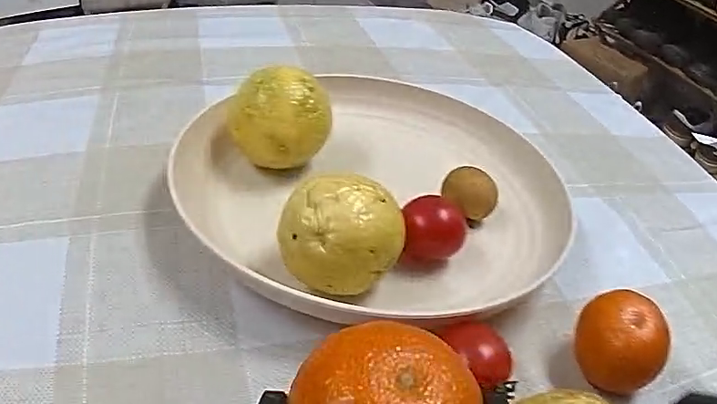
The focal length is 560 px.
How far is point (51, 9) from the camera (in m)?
1.534
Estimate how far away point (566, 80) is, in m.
0.541
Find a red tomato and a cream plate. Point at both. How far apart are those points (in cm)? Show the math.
Red tomato: at (435, 228), depth ≈ 26.6 cm
Cream plate: at (395, 133), depth ≈ 37.0 cm
Offset in the image plane ≈ 7.2 cm
Depth offset = 37.0 − 26.6 = 10.4 cm
Distance = √(offset in the image plane² + depth offset²) = √(7.2² + 10.4²) = 12.6 cm
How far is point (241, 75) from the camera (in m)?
0.423
